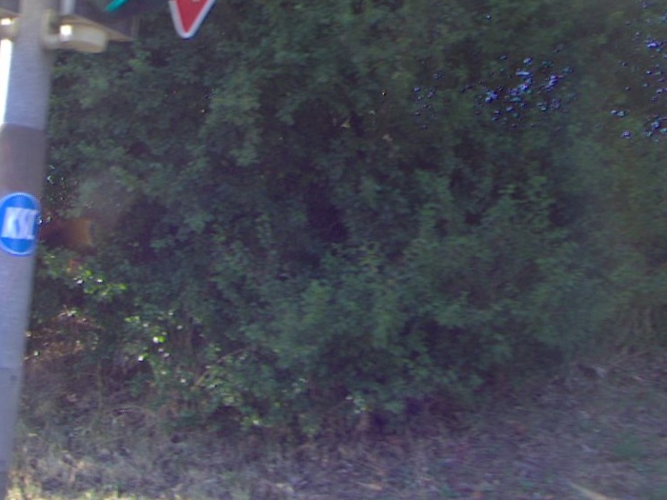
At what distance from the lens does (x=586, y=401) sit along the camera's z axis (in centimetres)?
597

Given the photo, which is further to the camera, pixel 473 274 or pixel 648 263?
pixel 648 263

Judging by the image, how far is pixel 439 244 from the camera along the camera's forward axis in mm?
5624

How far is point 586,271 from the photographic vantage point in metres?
5.82

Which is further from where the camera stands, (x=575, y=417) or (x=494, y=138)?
(x=494, y=138)

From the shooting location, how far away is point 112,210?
647cm

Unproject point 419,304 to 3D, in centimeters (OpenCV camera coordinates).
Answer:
(48, 31, 553)

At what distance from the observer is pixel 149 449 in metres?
5.54

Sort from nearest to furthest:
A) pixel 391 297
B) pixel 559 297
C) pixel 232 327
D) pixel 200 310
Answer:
pixel 391 297 < pixel 559 297 < pixel 200 310 < pixel 232 327

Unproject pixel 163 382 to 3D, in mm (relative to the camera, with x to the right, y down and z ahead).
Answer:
(-1041, 774, 5626)

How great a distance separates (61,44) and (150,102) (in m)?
2.59

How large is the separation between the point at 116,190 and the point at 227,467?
1748 mm

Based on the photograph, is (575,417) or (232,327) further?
(232,327)

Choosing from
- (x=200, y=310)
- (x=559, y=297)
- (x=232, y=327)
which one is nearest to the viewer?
(x=559, y=297)

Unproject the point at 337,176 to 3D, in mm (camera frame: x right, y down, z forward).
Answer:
(11, -458, 6315)

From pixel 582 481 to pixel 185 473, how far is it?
215 centimetres

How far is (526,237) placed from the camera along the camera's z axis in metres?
6.05

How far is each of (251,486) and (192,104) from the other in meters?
2.30

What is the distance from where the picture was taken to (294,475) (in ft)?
17.0

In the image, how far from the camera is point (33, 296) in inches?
120

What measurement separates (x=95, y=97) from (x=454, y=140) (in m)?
2.10

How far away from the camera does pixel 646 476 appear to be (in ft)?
16.1

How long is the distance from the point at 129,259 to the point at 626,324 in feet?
11.2
